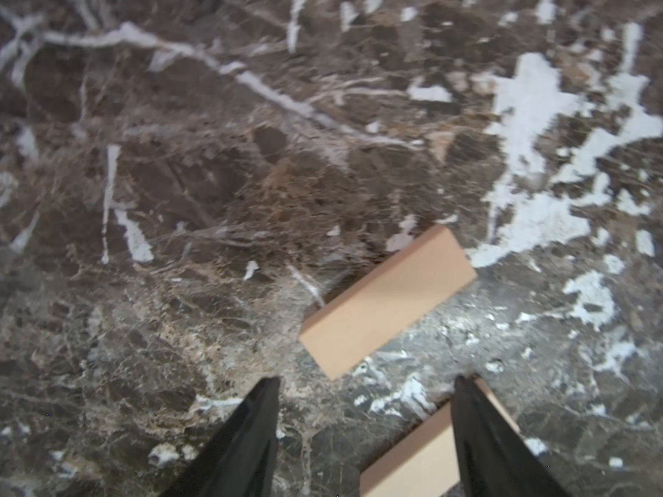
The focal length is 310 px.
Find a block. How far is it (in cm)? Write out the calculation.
Pixel: (420, 277)
Edges: (312, 355), (460, 247)
Apparent span = √((460 - 312)² + (355 - 247)²) = 183 px
Physical span ≈ 8.8 cm
Depth = focal length × physical span / apparent span = 310 × 8.8 / 183 = 14.9 cm
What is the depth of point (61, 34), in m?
0.139
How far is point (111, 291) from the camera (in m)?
0.156
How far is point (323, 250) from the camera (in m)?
0.160
